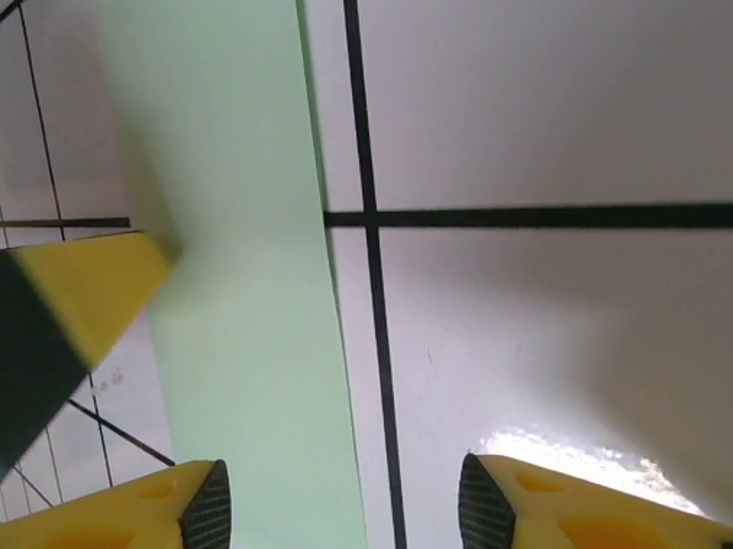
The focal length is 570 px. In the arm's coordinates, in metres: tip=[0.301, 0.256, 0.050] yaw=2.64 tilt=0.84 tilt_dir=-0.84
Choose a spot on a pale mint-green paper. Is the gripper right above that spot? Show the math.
Pale mint-green paper: at (196, 15)
Where the gripper would land: (477, 412)
Error right in the picture ~ -0.091 m
Error up in the picture ~ 0.093 m
Picture right, in the arm's axes = (cos(yaw), sin(yaw)) = (cos(2.64), sin(2.64)) = (-0.877, 0.481)
Picture up, in the arm's axes = (-sin(yaw), cos(yaw)) = (-0.481, -0.877)
Move = error right * picture right + error up * picture up = -0.091 * (-0.877, 0.481) + 0.093 * (-0.481, -0.877) = (0.035, -0.125) m
Goal = tip + move = (0.301, 0.256) + (0.035, -0.125) = (0.336, 0.131) m
Distance to move = sqrt(0.035**2 + (-0.125)**2) = 0.130 m
Lined up (within 0.02 m)? 0.130 >= 0.02, so no
